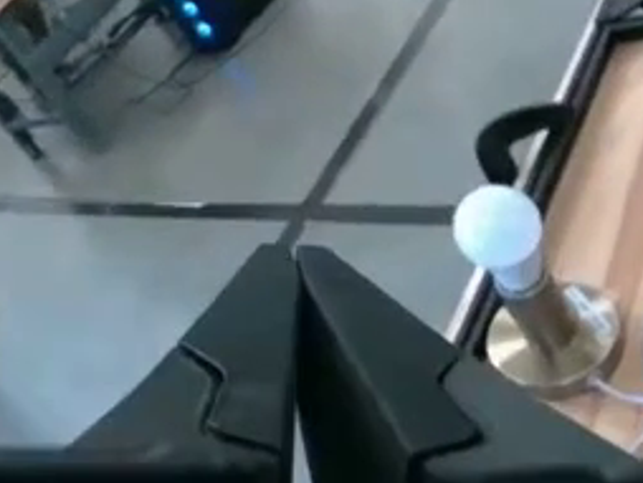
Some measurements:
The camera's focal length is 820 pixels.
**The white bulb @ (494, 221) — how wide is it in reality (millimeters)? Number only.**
56

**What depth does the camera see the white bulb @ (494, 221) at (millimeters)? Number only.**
548

